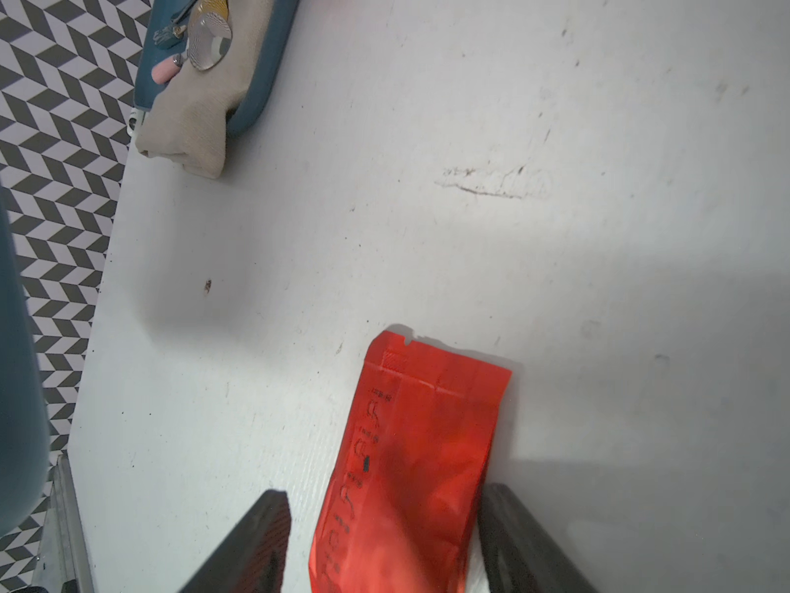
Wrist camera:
(1) Identify whether the shiny red tea bag at pixel (424, 436) is left or right of the gripper in the image.
Solution: right
(2) find the forward offset of the shiny red tea bag at pixel (424, 436) from the fingertips along the gripper's axis
Solution: 1.2 centimetres
